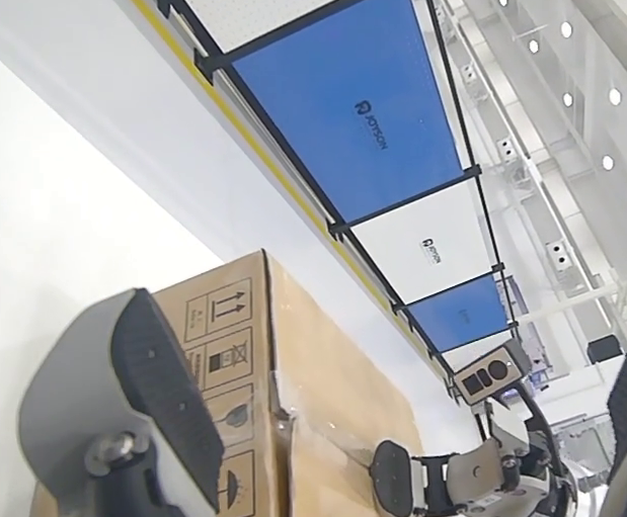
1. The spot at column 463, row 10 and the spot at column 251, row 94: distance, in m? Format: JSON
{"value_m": 5.57}
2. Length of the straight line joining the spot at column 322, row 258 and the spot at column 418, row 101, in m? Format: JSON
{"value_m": 1.11}
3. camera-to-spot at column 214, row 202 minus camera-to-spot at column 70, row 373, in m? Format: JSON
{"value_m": 2.05}
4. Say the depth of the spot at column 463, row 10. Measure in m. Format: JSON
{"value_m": 6.90}
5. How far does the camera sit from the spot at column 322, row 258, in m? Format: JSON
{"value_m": 3.13}
